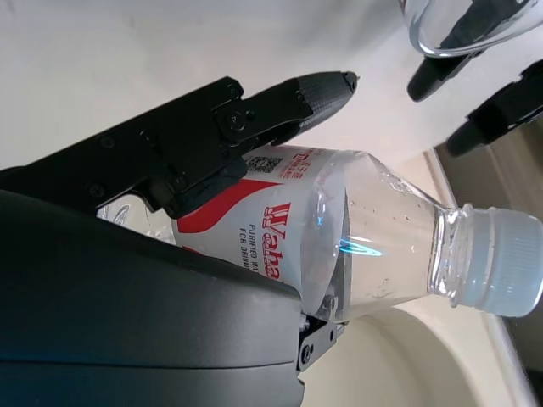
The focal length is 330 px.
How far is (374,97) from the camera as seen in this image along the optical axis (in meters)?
0.334

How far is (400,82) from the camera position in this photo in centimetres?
31.6

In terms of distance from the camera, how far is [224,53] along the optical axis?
20.9 cm
